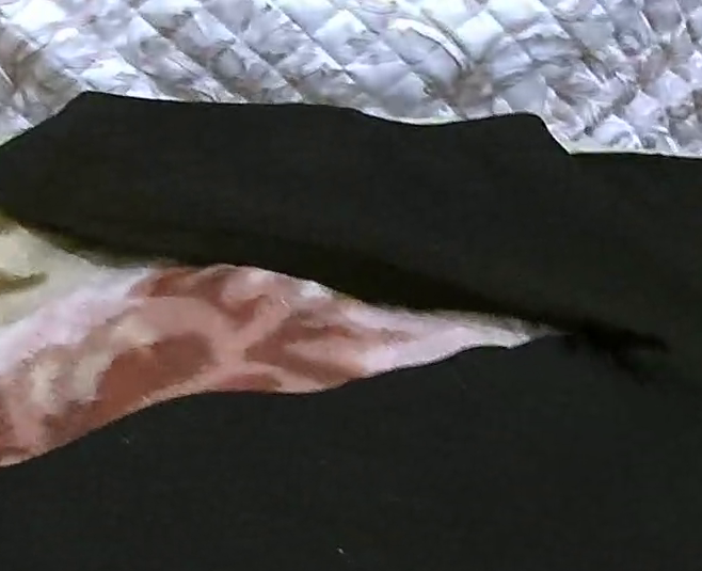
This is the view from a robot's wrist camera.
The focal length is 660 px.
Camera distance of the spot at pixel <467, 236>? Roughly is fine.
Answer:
0.28 m
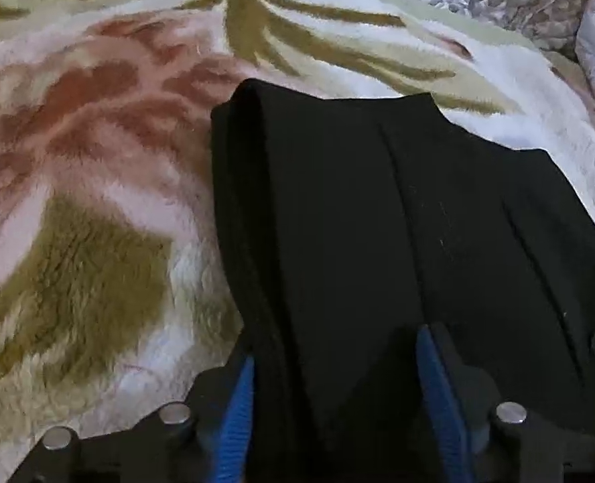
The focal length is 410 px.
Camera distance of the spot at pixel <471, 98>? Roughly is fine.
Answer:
0.27 m
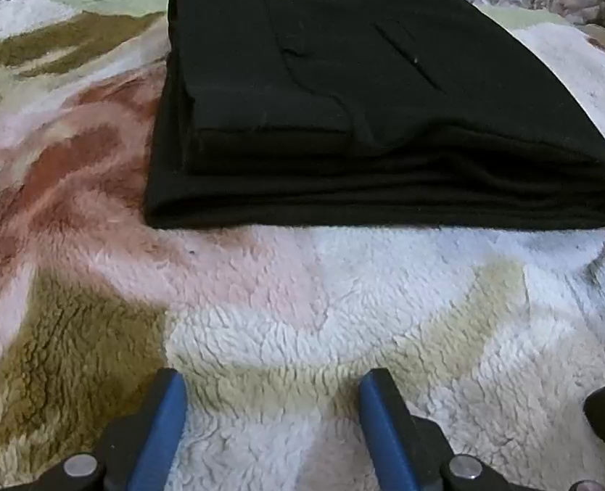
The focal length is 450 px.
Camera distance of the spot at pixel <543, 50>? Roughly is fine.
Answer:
0.33 m
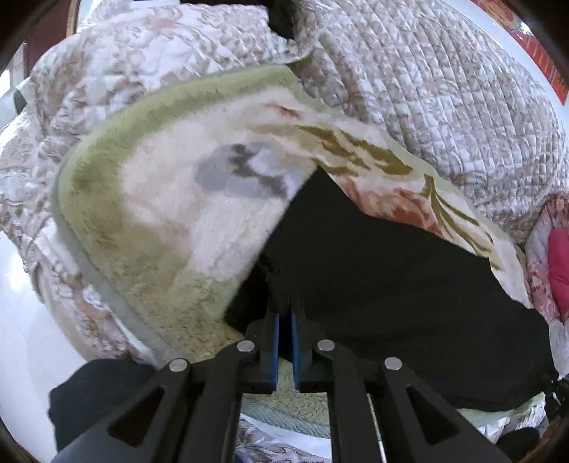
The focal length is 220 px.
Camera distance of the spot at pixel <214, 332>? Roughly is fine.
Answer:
0.11 m
